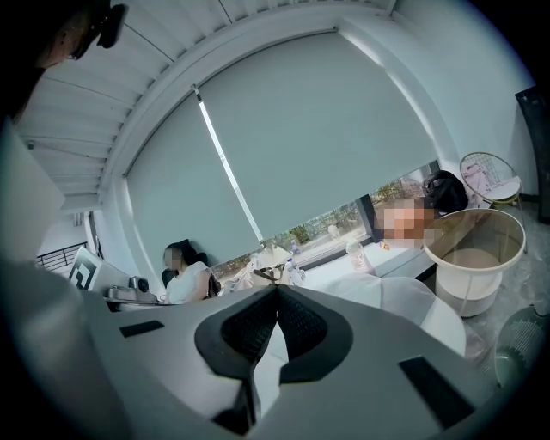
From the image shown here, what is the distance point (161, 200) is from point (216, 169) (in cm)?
80.1

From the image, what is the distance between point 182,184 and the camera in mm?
1046

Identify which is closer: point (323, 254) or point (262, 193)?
point (262, 193)

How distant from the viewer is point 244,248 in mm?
1027

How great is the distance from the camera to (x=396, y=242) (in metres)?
0.734

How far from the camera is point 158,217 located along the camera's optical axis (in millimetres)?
1175

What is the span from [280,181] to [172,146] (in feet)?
4.044

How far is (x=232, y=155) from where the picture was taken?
3.042 feet

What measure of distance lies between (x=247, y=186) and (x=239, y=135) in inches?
16.75

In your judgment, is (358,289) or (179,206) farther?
(179,206)

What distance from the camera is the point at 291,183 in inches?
34.94

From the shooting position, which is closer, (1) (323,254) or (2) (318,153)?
(2) (318,153)

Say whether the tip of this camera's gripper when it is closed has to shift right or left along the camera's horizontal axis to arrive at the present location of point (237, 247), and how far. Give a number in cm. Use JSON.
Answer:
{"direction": "left", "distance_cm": 32.8}

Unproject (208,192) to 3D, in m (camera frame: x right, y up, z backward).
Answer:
(-0.591, 0.250, -1.009)

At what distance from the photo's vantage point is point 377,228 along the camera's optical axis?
0.860m

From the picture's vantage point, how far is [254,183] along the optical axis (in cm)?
93.2

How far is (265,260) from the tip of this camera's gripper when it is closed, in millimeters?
1327

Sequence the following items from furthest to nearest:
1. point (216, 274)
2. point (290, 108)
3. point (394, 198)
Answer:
point (216, 274)
point (394, 198)
point (290, 108)

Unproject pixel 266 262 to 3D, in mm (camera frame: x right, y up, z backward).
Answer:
(-121, -438, -1368)

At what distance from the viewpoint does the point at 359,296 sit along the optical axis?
534 mm

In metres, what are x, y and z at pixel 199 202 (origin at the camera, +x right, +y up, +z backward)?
(-0.691, 0.177, -1.037)

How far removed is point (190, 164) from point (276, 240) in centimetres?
115.9

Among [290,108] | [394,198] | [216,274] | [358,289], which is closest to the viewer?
[358,289]

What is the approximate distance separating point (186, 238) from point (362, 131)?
1.785 metres

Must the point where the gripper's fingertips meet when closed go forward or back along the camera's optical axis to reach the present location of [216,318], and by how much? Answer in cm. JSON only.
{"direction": "back", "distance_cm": 5.0}

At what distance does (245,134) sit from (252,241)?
847 millimetres

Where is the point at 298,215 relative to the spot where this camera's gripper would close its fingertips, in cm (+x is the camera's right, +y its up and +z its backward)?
(15.5, 10.3, -80.8)
